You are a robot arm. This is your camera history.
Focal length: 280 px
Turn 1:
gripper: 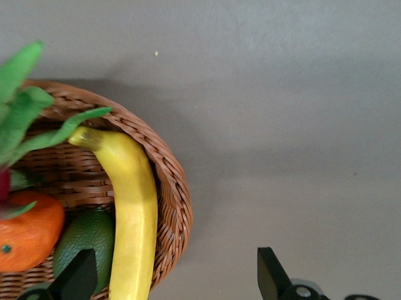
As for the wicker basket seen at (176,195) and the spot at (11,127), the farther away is the wicker basket seen at (176,195).
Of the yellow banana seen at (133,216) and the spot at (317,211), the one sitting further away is the spot at (317,211).
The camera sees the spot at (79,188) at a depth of 0.29 m.
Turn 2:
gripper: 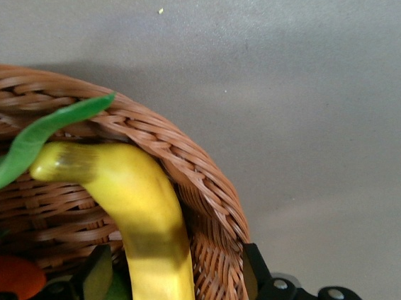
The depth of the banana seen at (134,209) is 0.14 m.
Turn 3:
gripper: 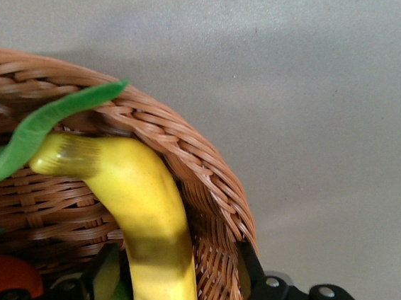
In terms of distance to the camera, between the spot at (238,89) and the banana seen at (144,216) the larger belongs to the spot at (238,89).
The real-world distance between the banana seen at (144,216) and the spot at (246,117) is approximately 0.11 m.
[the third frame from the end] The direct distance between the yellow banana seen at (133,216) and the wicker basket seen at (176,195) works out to 0.04 m.
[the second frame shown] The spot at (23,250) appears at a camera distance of 0.18 m.
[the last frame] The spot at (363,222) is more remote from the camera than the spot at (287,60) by 0.08 m.
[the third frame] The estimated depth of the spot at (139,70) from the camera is 0.17 m.
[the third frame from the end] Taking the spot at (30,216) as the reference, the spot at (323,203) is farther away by 0.11 m.
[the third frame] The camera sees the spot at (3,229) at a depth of 0.17 m.
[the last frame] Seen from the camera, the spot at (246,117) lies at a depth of 0.20 m.
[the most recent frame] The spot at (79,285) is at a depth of 0.11 m.
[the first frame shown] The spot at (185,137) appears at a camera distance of 0.30 m.
